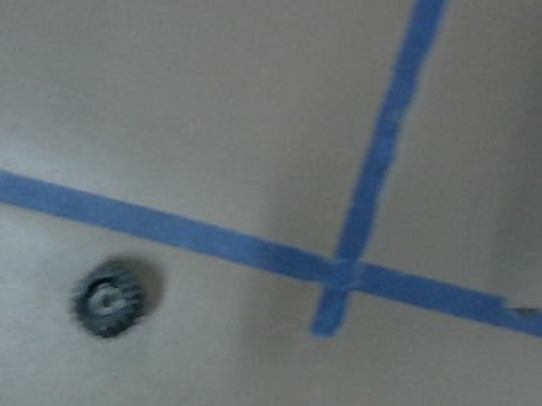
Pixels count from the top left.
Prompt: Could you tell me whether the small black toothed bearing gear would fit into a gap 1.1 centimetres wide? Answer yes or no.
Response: No

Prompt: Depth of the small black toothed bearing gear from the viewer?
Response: Looks like 22.1 centimetres.

